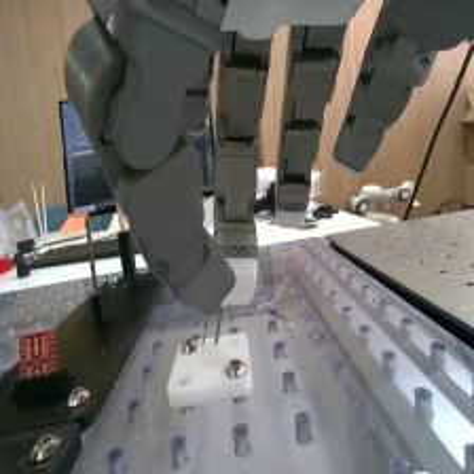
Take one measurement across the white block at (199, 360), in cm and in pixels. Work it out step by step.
Physical size ≈ 3.9 cm
Opposite edges: (172, 366), (248, 350)
Apparent size = √((248 - 172)² + (366 - 350)²) = 78 px
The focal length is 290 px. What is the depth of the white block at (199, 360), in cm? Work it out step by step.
Distance = focal length × physical size / apparent size = 290 × 3.9 / 78 = 14.5 cm
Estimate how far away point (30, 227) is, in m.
1.07
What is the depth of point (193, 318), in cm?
21.1
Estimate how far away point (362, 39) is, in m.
2.58
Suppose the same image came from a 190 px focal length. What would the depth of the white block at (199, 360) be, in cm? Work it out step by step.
Distance = focal length × physical size / apparent size = 190 × 3.9 / 78 = 9.5 cm
